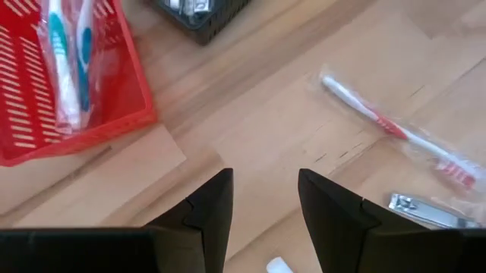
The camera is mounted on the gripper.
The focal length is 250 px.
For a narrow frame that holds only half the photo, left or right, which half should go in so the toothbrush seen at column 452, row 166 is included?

right

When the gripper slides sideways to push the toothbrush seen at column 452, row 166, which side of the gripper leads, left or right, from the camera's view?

right

